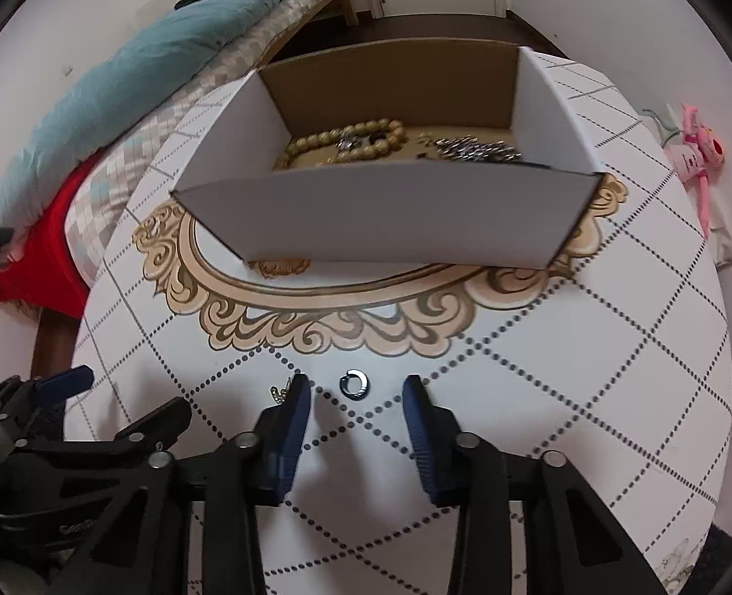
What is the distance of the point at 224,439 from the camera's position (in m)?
0.14

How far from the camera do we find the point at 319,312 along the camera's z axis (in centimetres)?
15.2

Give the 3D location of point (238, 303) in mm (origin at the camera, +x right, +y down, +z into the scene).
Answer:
(-75, 3, 165)

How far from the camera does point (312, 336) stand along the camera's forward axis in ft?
0.49

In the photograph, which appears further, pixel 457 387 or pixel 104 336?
pixel 104 336

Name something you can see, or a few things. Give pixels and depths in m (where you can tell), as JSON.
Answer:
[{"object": "round patterned table", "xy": [577, 365], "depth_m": 0.115}, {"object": "silver chain", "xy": [480, 149]}, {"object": "small silver ring", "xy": [355, 383]}, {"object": "small gold earring", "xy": [278, 392]}, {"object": "white cardboard box", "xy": [388, 219], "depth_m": 0.120}, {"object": "pink plush toy", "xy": [694, 156]}]

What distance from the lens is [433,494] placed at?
65 mm

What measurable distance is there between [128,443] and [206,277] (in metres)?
0.12

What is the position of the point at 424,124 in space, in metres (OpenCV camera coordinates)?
(0.043, -0.125, 0.187)

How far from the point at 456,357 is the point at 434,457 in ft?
0.21

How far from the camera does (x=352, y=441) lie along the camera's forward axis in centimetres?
12.5

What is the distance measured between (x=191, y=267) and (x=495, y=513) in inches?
8.52

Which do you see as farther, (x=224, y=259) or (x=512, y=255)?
(x=224, y=259)

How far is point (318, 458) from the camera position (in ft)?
0.41

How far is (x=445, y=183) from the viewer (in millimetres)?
94

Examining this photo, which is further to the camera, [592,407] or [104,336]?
[104,336]

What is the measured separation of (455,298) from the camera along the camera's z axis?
0.14 meters

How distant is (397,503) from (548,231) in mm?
134
